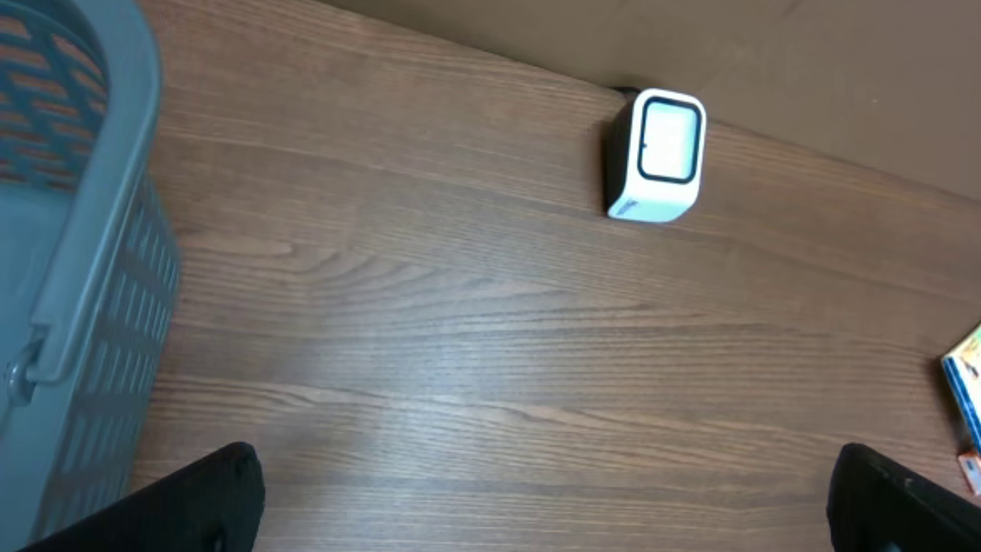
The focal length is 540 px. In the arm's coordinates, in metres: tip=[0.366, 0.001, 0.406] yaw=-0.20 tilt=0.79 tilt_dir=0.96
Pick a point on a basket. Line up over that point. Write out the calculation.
Basket: at (87, 237)
Spot straight below the gripper: (354, 429)
Gap right in the image ≈ -0.119 m
Gap up in the image ≈ 0.072 m
Image right, in the arm's axes = (cos(yaw), sin(yaw)) = (cos(-0.20), sin(-0.20)) = (0.980, -0.199)
Image up, in the arm's axes = (-sin(yaw), cos(yaw)) = (0.199, 0.980)
Move = gap right * image right + gap up * image up = -0.119 * (0.980, -0.199) + 0.072 * (0.199, 0.980) = (-0.102, 0.094) m
Target = tip + move = (0.366, 0.001) + (-0.102, 0.094) = (0.264, 0.095) m
Length of the move = sqrt((-0.102)^2 + 0.094^2) = 0.139 m
Lined up before the move (within 0.02 m)? 0.139 >= 0.02, so no
